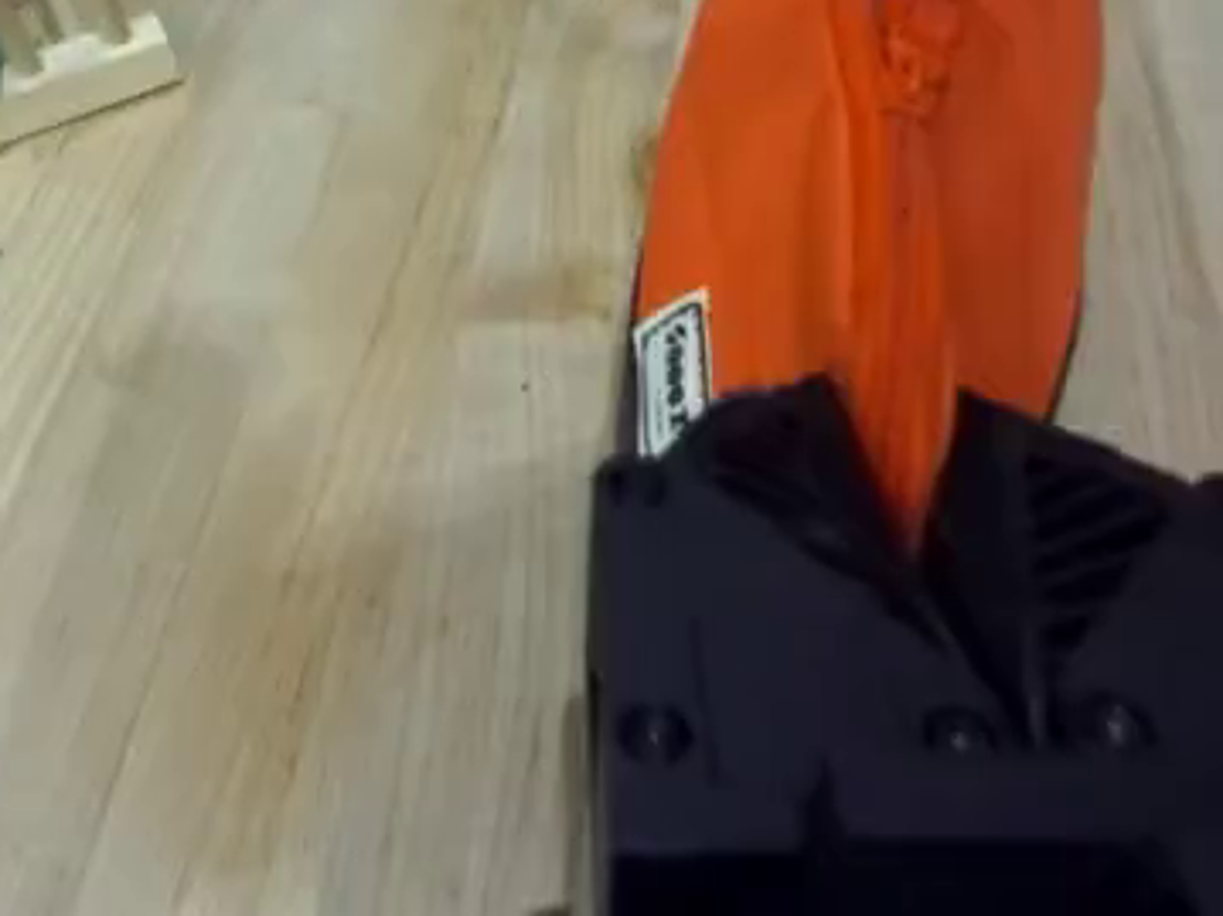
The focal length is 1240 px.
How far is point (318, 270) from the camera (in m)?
0.317
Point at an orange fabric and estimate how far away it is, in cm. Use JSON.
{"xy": [873, 137], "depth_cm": 19.8}
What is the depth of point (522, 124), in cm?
34.5
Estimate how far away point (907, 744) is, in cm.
11.4
